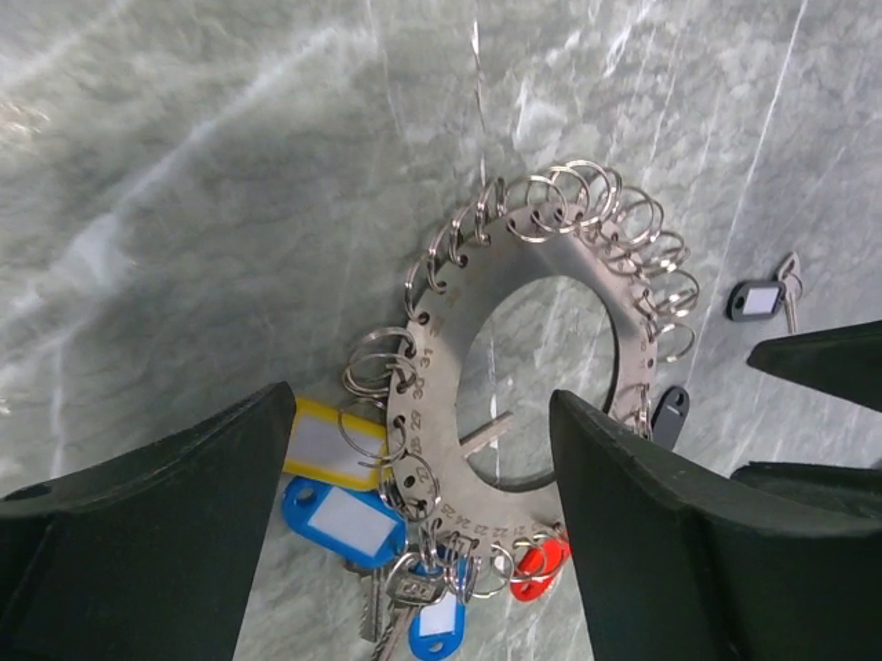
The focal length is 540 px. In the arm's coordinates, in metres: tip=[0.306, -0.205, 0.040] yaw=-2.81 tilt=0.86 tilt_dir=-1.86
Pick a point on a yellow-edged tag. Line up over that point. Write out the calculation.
Yellow-edged tag: at (331, 444)
Where the gripper would land: (372, 373)
Offset right in the picture ~ -0.015 m
Offset up in the picture ~ -0.020 m
Picture right, in the arm's axes = (cos(yaw), sin(yaw)) = (cos(-2.81), sin(-2.81)) = (-0.946, -0.326)
Picture up, in the arm's axes = (-sin(yaw), cos(yaw)) = (0.326, -0.946)
Move = offset right * picture right + offset up * picture up = -0.015 * (-0.946, -0.326) + (-0.020) * (0.326, -0.946) = (0.008, 0.024) m
Goal = tip + move = (0.306, -0.205) + (0.008, 0.024) = (0.314, -0.181) m
Length of the move = sqrt(0.008**2 + 0.024**2) = 0.025 m
Lined up already (within 0.02 m)? 0.025 >= 0.02, so no
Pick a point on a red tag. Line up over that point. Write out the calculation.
Red tag: at (540, 562)
Where the gripper would land: (372, 373)
Offset right in the picture ~ 0.078 m
Offset up in the picture ~ -0.097 m
Picture right, in the arm's axes = (cos(yaw), sin(yaw)) = (cos(-2.81), sin(-2.81)) = (-0.946, -0.326)
Picture up, in the arm's axes = (-sin(yaw), cos(yaw)) = (0.326, -0.946)
Move = offset right * picture right + offset up * picture up = 0.078 * (-0.946, -0.326) + (-0.097) * (0.326, -0.946) = (-0.105, 0.066) m
Goal = tip + move = (0.306, -0.205) + (-0.105, 0.066) = (0.201, -0.139) m
Length of the move = sqrt((-0.105)**2 + 0.066**2) = 0.124 m
Lined up already (within 0.02 m)? 0.124 >= 0.02, so no
